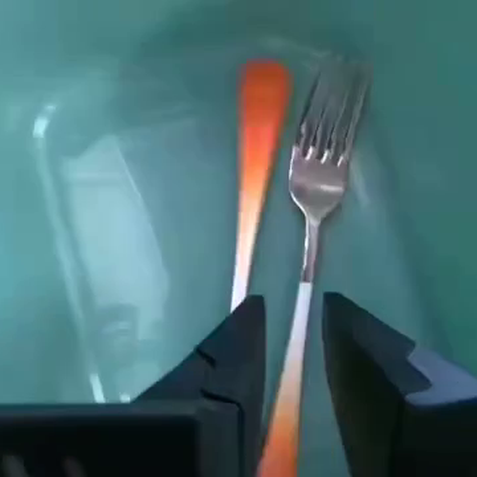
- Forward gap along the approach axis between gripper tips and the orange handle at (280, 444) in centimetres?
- 1.4 centimeters
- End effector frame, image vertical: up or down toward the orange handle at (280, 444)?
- Down
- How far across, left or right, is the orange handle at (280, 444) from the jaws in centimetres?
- Left 0.2 centimeters
